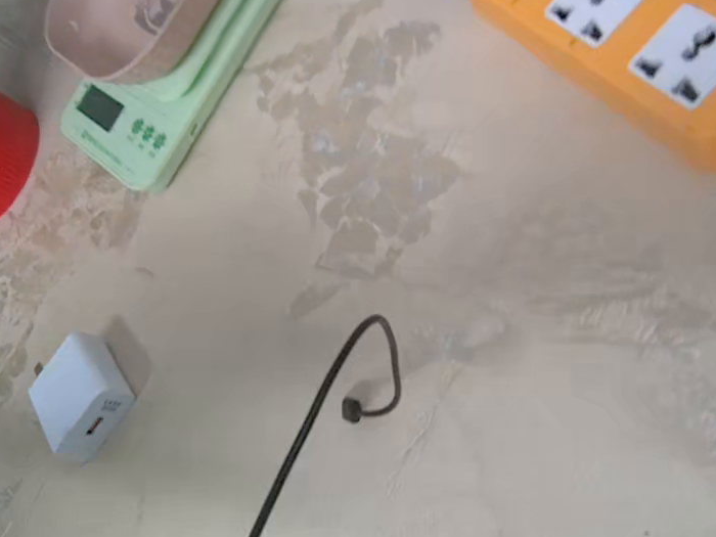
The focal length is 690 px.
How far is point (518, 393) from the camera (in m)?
0.30
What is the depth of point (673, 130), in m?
0.28
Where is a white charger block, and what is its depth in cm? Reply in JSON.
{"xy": [79, 392], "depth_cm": 40.9}
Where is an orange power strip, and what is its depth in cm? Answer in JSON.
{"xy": [652, 42], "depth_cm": 29.2}
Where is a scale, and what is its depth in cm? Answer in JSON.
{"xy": [133, 124], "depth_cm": 48.0}
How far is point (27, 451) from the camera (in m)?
0.46
